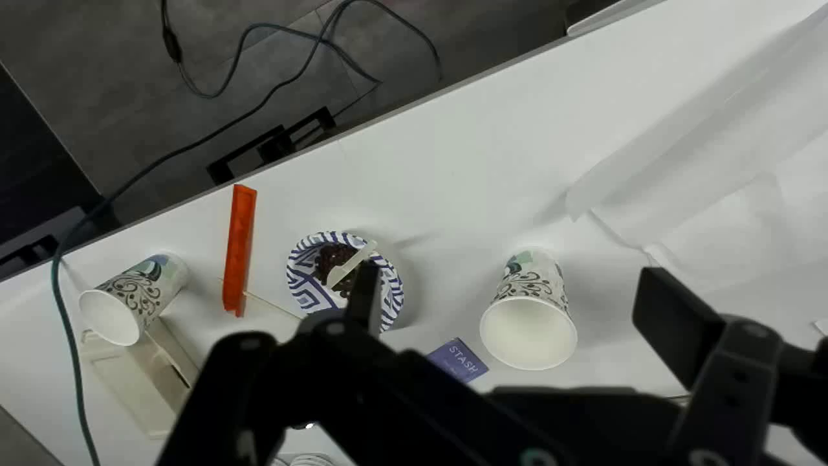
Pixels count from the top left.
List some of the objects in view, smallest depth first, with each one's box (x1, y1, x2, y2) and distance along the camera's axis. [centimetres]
- white plastic bag: [567, 6, 828, 292]; 42.8 cm
- patterned paper cup: [480, 249, 577, 370]; 47.2 cm
- white plastic spoon: [325, 240, 377, 289]; 57.4 cm
- patterned paper cup: [79, 252, 189, 346]; 57.9 cm
- coffee beans: [314, 245, 359, 298]; 58.9 cm
- orange plastic strip: [223, 184, 257, 317]; 59.5 cm
- blue patterned paper bowl: [286, 231, 404, 331]; 60.7 cm

